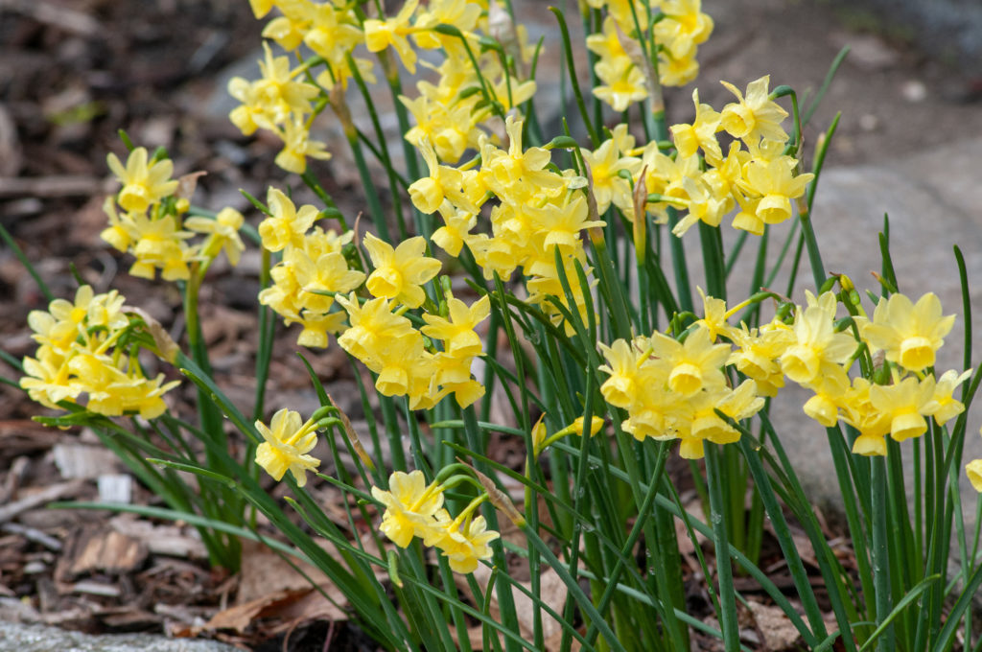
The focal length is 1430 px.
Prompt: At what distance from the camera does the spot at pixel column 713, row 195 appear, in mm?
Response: 677

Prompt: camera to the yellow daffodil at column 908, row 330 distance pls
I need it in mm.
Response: 583

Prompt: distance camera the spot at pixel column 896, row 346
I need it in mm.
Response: 586

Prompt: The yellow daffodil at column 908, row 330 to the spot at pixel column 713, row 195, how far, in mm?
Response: 131

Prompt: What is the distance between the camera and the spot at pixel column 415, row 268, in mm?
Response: 650

